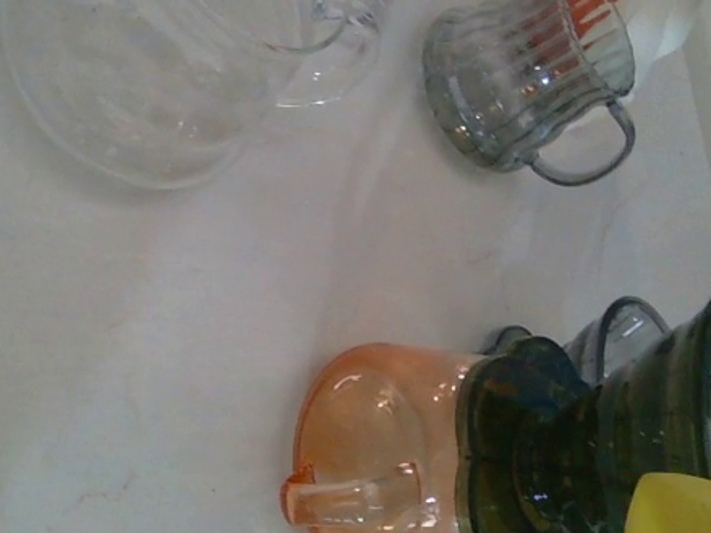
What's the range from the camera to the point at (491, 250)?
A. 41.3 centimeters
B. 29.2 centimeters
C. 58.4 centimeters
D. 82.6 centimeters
A. 41.3 centimeters
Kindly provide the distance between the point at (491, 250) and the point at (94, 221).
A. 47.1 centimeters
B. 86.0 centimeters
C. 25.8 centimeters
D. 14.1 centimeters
C. 25.8 centimeters
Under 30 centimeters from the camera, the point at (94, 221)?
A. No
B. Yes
B. Yes
